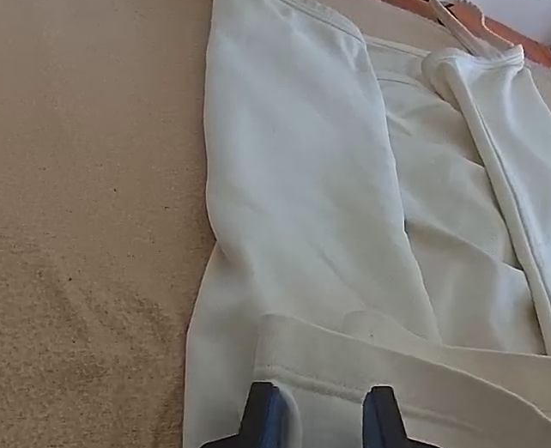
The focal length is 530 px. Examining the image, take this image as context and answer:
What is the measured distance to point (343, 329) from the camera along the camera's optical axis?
0.15 metres

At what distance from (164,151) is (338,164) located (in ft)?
0.22

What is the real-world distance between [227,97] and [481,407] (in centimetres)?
15.0

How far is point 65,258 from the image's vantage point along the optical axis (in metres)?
0.15

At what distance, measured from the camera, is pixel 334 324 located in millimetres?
153

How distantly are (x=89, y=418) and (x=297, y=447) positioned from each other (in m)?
0.05

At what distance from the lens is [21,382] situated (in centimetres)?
12.4

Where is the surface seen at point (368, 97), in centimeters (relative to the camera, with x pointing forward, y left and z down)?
(24.3, -4.4, -6.1)

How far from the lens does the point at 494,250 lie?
0.20 metres

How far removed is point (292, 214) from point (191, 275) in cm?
4.0

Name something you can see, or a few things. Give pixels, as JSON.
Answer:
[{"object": "band", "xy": [478, 378]}]

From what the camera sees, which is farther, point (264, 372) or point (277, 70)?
point (277, 70)

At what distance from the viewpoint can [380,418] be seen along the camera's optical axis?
0.10 m

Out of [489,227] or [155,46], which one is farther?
[155,46]

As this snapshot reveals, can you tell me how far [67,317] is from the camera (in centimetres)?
14.0

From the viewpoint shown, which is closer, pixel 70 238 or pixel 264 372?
pixel 264 372

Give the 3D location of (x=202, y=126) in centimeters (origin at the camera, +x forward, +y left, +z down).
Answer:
(21.1, 3.0, -4.0)

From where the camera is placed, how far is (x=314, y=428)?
0.403 ft
